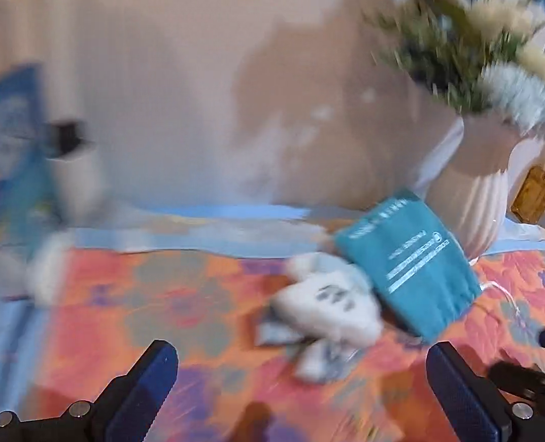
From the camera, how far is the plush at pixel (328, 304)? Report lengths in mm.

203 mm.

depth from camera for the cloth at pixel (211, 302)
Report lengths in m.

0.254 m.

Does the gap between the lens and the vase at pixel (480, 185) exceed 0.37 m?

No.

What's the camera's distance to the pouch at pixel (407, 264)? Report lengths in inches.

9.5 in.

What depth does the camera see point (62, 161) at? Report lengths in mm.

239 mm.

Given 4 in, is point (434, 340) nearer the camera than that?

No.

